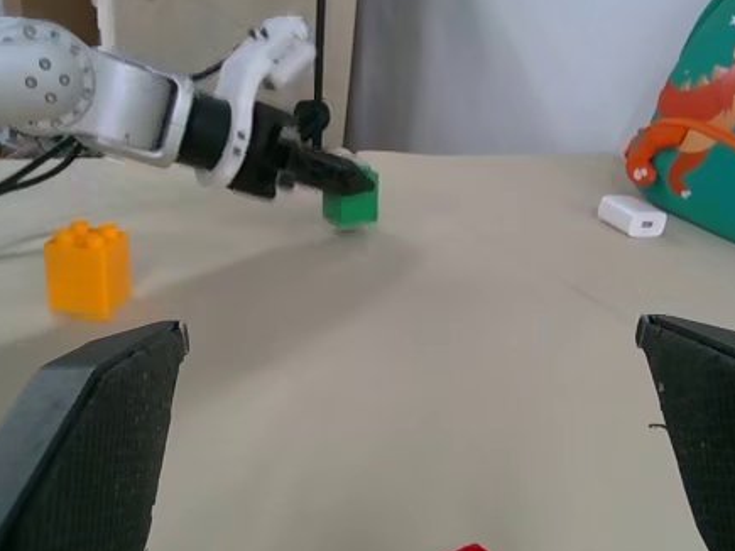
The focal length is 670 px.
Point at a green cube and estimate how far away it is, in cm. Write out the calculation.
Location: (345, 212)
Endpoints: (323, 196), (377, 196)
Apparent size = 377 - 323 = 54 px
Actual size: about 4.1 cm
Depth = focal length * actual size / apparent size = 670 * 4.1 / 54 = 50.9 cm
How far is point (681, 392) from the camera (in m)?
0.091
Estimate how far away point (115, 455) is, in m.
0.075
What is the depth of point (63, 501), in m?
0.063
